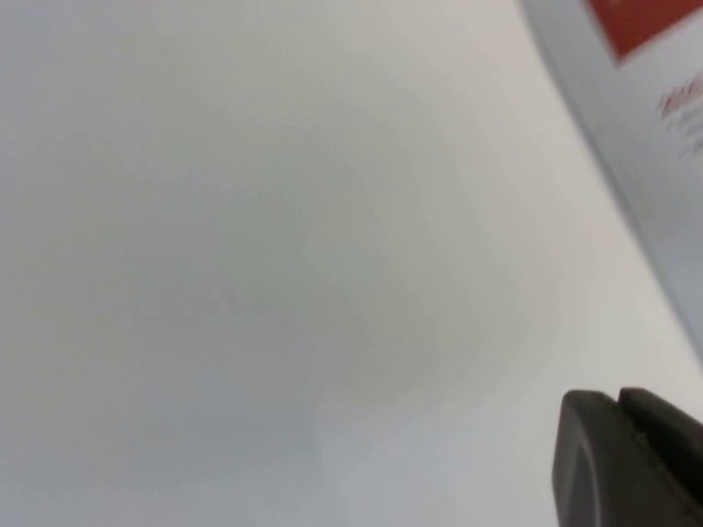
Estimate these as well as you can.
How far does the camera sit from pixel (232, 258)? A rough figure will do. 0.23 m
Between pixel (216, 493) and pixel (246, 449), what's the distance? A rough figure will do. 0.02 m
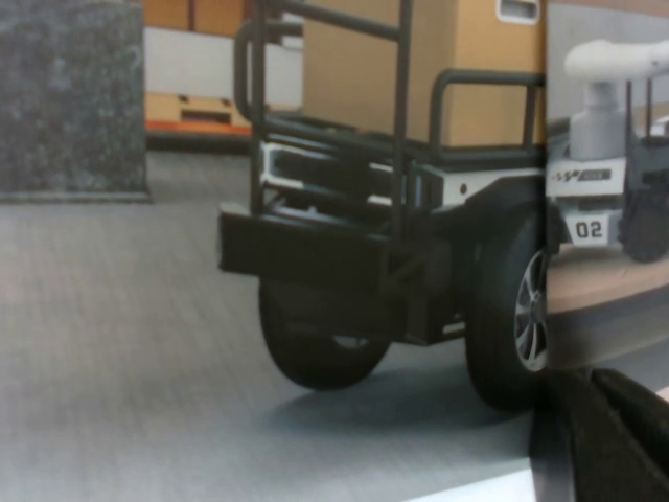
How far does the camera sit from pixel (552, 410)? A rough figure will do. 0.10 m
Between pixel (476, 182) and pixel (458, 479), what's the distance? A rough figure will do. 0.06 m
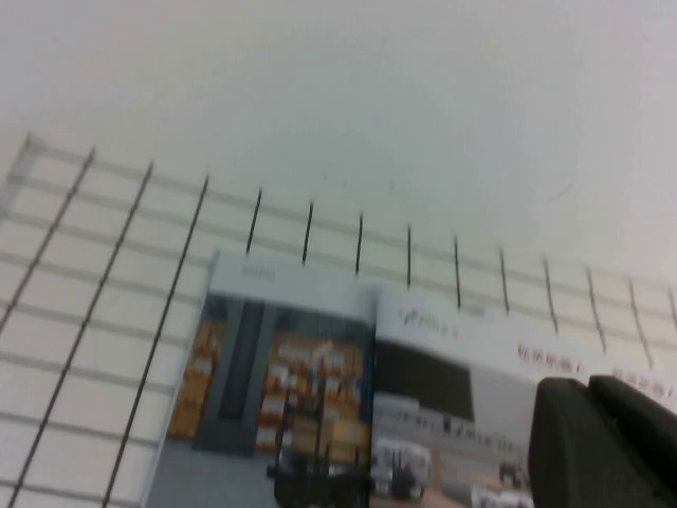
How far does the camera sit from pixel (213, 229)? A rough figure will do. 0.53 m
Between pixel (213, 229) and pixel (432, 441), what's the distance? A rough figure will do. 0.24 m
